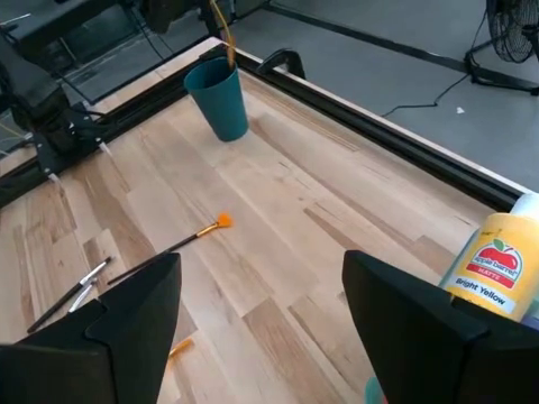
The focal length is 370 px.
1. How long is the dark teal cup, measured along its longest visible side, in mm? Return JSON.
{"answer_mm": 122}
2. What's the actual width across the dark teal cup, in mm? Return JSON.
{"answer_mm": 64}
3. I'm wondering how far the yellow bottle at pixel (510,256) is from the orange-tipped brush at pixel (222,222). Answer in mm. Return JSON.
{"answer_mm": 306}
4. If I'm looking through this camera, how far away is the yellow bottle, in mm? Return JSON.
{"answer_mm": 247}
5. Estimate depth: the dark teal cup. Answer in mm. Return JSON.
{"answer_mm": 521}
